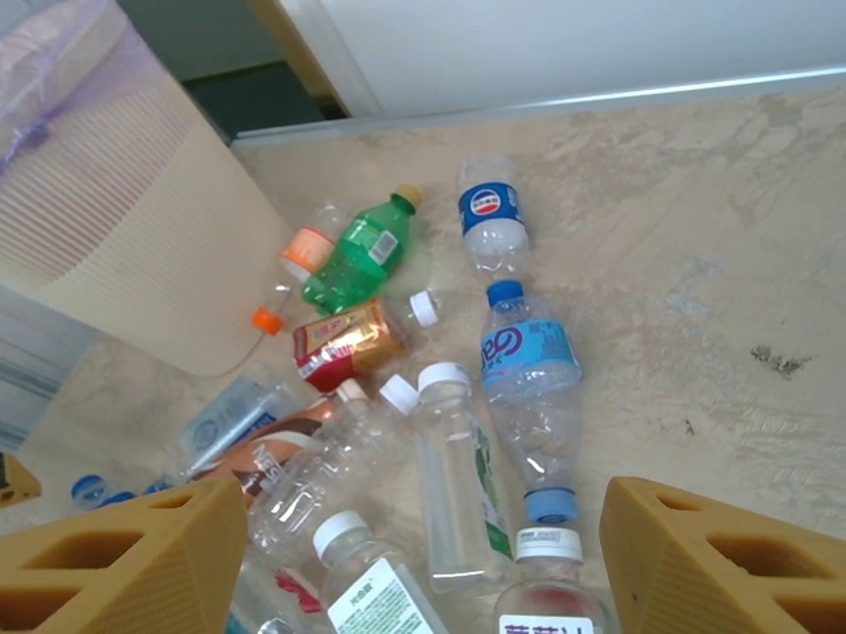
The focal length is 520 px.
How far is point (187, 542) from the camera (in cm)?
7.3
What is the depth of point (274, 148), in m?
0.802
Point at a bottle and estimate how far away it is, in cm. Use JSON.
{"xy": [465, 522], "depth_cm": 32.3}
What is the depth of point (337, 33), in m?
0.720
